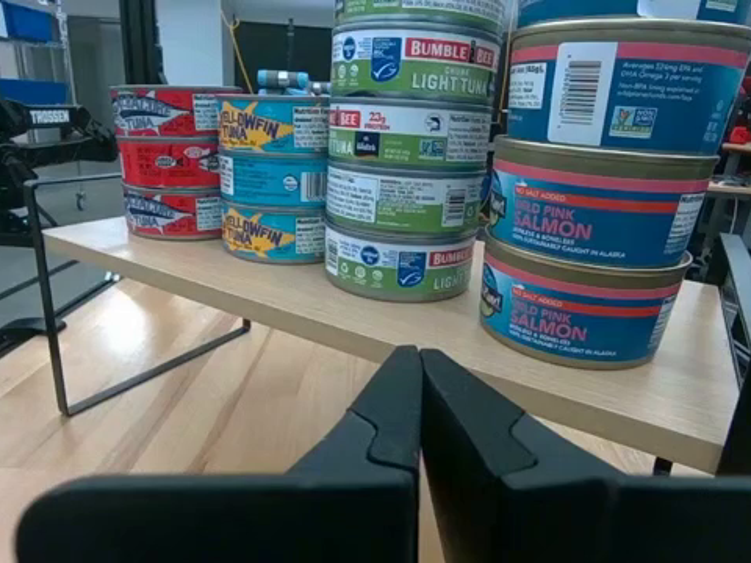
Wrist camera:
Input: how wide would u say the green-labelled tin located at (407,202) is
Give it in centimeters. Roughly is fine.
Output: Approx. 3 cm.
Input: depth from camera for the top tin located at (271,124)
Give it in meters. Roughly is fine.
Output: Approx. 0.28 m.
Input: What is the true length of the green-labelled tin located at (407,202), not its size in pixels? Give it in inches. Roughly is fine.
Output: Approx. 3 in.
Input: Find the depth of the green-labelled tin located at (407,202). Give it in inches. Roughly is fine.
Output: Approx. 9 in.
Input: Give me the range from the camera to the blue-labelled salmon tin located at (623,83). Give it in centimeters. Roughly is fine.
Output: Approx. 17 cm.
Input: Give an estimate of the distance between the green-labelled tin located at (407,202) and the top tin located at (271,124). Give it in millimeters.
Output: Approx. 94 mm.
